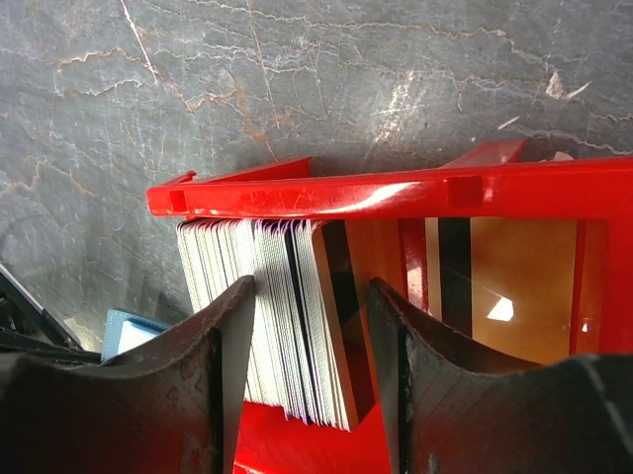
From the camera's viewpoint, the farther of the red bin at x=396, y=193 and the spot at pixel x=600, y=18 is the spot at pixel x=600, y=18.
From the camera's viewpoint, the farther of the spot at pixel x=473, y=155 and the spot at pixel x=191, y=366 is the spot at pixel x=473, y=155.
From the camera's viewpoint, the farther of the spot at pixel x=72, y=145 and the spot at pixel x=267, y=32 is the spot at pixel x=72, y=145.
The distance between the camera and the cards at x=287, y=327 comes out to 142 mm.
